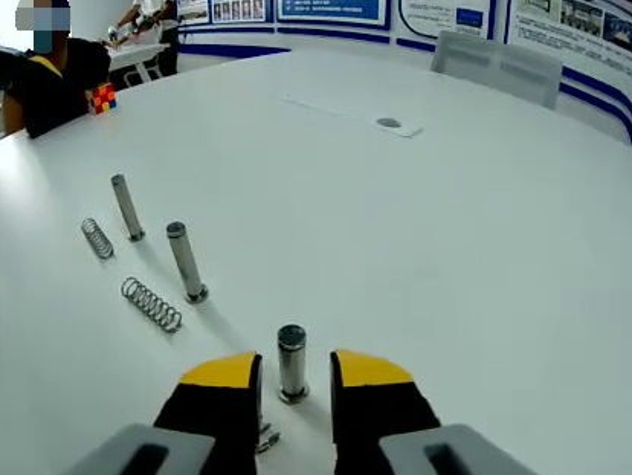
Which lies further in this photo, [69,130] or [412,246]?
[69,130]

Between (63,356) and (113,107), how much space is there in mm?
616

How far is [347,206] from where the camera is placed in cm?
29.0

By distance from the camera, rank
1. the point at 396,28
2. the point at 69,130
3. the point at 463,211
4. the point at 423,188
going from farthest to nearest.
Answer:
the point at 396,28 → the point at 69,130 → the point at 423,188 → the point at 463,211

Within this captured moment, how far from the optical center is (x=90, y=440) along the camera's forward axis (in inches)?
4.57

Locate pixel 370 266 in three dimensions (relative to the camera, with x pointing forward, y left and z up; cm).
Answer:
(23.3, -4.0, -2.2)

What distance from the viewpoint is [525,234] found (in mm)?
262

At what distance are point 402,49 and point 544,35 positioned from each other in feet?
3.392

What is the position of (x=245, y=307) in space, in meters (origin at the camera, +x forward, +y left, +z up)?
(0.201, 0.045, -0.046)

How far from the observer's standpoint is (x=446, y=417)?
5.67 inches

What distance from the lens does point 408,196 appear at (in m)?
0.307

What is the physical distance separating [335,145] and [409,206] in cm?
14.7

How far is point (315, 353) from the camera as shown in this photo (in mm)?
178

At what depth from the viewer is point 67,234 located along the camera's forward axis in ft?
0.795

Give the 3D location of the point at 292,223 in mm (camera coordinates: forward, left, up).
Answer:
(270, 20, 11)

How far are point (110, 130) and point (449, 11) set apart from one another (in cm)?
206.5

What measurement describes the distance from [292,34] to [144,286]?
2.931m

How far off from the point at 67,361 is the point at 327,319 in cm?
17.3

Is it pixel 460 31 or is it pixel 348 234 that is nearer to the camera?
pixel 348 234

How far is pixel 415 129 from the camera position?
45.1cm

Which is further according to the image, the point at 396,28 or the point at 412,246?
the point at 396,28

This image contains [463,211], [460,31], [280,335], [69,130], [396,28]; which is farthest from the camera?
[396,28]

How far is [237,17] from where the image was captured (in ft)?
9.095
